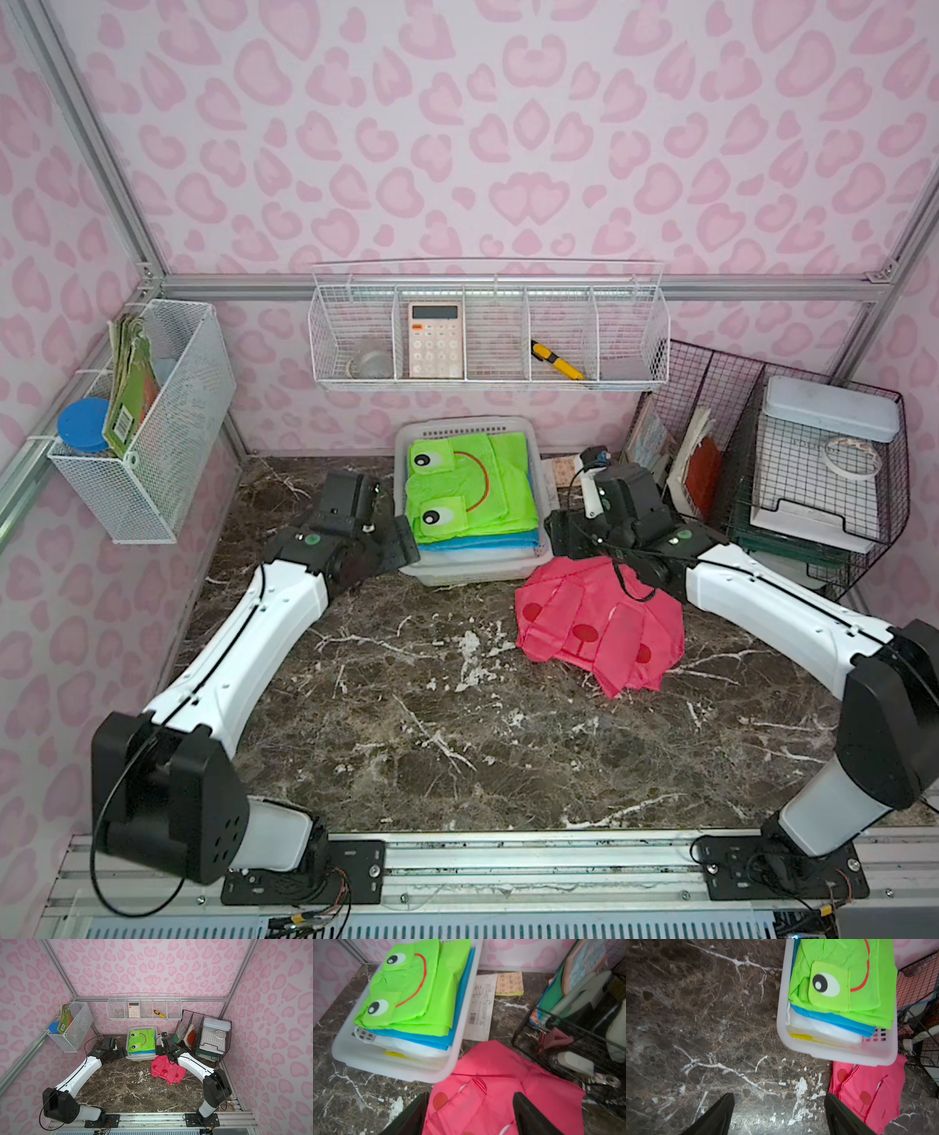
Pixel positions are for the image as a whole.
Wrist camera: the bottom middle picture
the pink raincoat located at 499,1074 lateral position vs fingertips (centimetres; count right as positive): 6.3
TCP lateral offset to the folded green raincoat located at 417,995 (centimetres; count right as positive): -9.9
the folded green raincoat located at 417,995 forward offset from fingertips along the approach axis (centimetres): 16.1
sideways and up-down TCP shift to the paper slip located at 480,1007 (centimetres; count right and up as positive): 3.3, 2.1
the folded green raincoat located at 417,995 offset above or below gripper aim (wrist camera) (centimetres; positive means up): 6.1
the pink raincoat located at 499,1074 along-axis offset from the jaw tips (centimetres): 10.7
